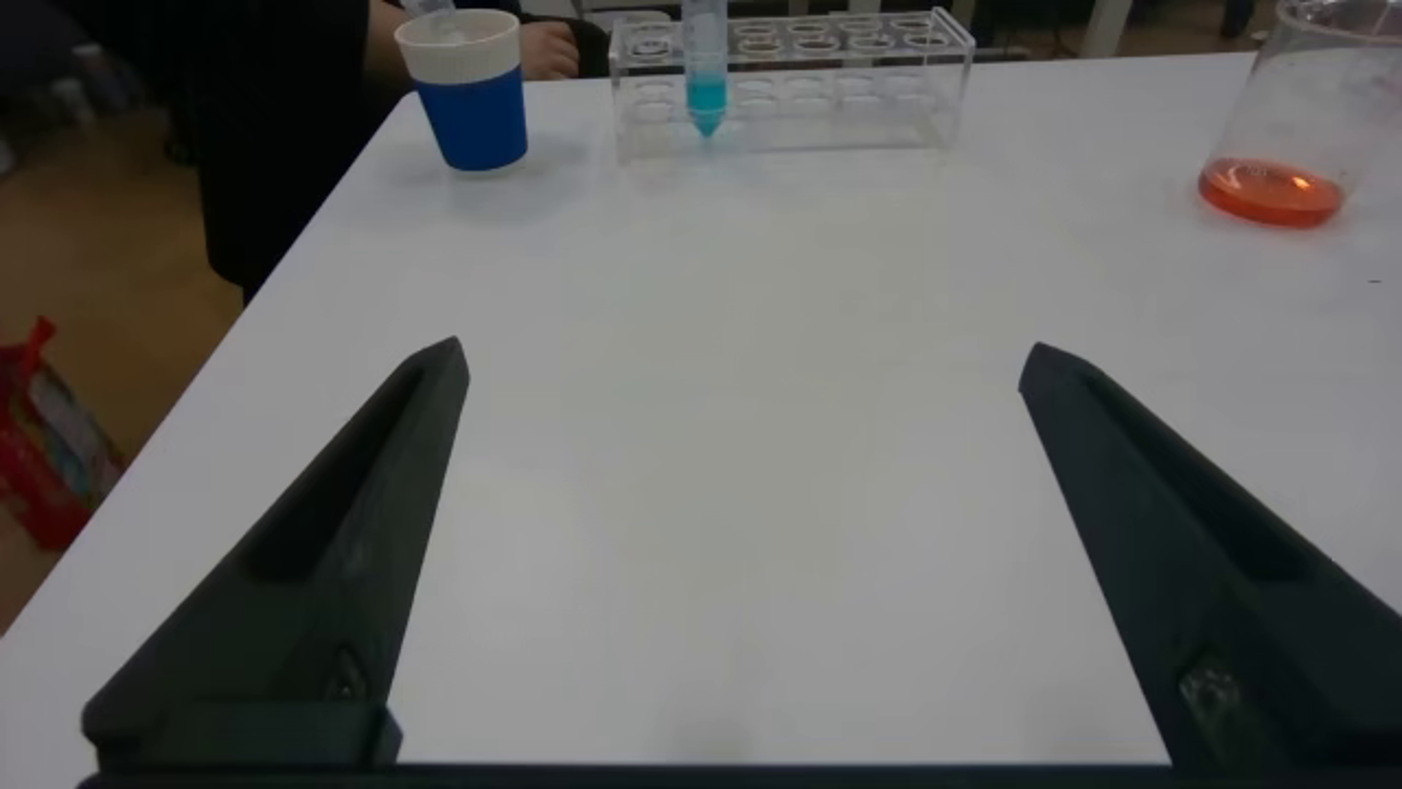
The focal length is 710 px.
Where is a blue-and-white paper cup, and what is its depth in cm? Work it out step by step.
Location: (465, 69)
Endpoints: (419, 94), (520, 86)
Span in pixels = √((520 - 419)² + (94 - 86)²) = 101 px
Actual span ≈ 6.3 cm
Depth = focal length × actual span / span in pixels = 710 × 6.3 / 101 = 44.3 cm
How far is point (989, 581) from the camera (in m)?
0.251
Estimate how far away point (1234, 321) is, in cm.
35.4
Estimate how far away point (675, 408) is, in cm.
31.9
